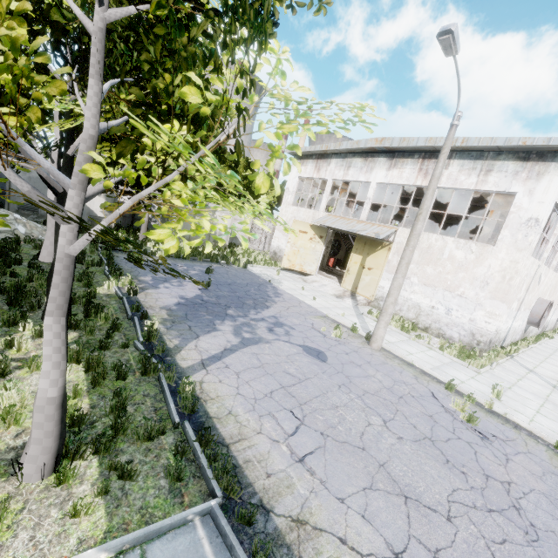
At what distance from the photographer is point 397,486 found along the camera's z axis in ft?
16.1

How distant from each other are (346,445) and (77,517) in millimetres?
4416

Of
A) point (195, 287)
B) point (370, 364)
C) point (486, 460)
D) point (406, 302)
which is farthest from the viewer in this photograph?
point (406, 302)

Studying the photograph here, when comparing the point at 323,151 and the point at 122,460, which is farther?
the point at 323,151

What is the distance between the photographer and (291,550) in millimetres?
3537

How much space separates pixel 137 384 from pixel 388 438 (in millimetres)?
5478

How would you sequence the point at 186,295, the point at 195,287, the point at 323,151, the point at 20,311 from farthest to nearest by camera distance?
the point at 323,151 > the point at 195,287 > the point at 186,295 > the point at 20,311

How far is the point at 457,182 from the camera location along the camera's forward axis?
1514cm

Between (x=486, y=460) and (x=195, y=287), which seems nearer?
(x=486, y=460)

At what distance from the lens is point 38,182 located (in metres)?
16.4

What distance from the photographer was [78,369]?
5.69 m

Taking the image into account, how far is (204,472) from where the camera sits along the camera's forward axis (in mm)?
4137

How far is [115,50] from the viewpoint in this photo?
3508 millimetres

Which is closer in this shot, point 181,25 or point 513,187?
point 181,25

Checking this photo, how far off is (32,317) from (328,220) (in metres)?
17.7

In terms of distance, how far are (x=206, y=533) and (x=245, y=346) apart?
5160mm

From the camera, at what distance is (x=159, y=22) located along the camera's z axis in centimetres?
539

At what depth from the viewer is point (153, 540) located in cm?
327

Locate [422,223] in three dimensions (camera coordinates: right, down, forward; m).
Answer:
(5.25, -2.03, 10.22)

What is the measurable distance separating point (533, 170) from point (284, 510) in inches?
659

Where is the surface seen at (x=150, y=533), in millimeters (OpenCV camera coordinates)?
(-1489, 2943, 3230)

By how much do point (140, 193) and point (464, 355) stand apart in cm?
1551

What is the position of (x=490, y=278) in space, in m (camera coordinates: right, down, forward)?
(10.40, -0.02, 13.73)
